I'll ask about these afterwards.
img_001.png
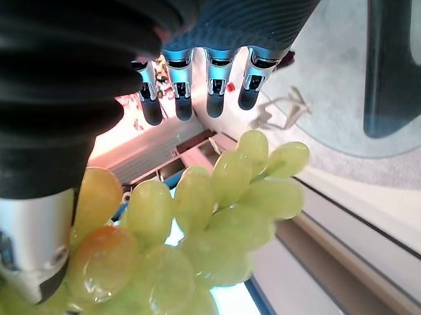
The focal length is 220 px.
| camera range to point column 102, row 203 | 3 inches |
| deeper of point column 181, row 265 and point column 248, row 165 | Point column 248, row 165 |
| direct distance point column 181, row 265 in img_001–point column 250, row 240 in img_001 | 1 inch |
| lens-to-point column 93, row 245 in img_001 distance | 3 inches |
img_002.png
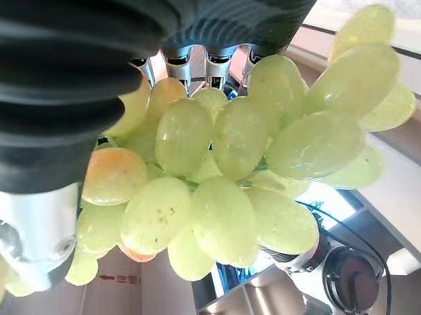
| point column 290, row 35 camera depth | 3 inches |
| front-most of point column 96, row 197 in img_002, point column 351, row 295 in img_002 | Point column 96, row 197 in img_002 |
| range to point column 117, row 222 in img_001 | 3 inches |
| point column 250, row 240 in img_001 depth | 3 inches |
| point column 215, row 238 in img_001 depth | 3 inches |
